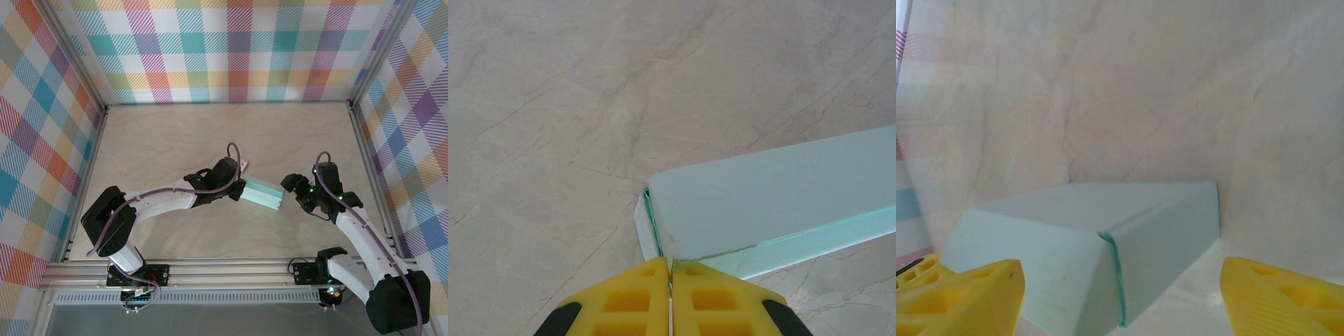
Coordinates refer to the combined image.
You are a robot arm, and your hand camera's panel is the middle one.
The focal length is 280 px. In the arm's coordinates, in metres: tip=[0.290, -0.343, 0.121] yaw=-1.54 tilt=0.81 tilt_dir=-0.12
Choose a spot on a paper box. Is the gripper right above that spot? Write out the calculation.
Paper box: at (777, 189)
Spot straight below the gripper: (646, 270)
Offset right in the picture ~ 0.036 m
Offset up in the picture ~ 0.027 m
Picture right, in the arm's axes = (cos(yaw), sin(yaw)) = (cos(-1.54), sin(-1.54)) = (0.031, -1.000)
Picture up, in the arm's axes = (-sin(yaw), cos(yaw)) = (1.000, 0.031)
Move = offset right * picture right + offset up * picture up = 0.036 * (0.031, -1.000) + 0.027 * (1.000, 0.031) = (0.028, -0.035) m
Goal = tip + move = (0.290, -0.343) + (0.028, -0.035) = (0.318, -0.378) m
Distance to move = sqrt(0.028**2 + (-0.035)**2) = 0.045 m
Lined up (within 0.02 m)? 0.045 >= 0.02, so no
